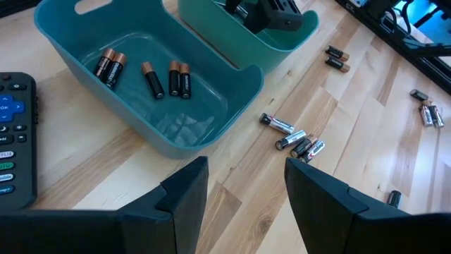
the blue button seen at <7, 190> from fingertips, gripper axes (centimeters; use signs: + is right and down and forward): [-19, 6, 6]
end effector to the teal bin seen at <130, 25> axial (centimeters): 23
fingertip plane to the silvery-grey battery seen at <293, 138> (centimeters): 20
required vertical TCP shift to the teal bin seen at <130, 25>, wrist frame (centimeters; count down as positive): -8
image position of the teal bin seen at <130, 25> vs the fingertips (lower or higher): higher
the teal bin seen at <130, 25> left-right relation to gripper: left
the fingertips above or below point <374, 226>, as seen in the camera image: above
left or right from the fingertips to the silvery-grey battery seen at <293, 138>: right
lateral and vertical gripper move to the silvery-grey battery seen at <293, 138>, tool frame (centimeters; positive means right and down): [8, 7]
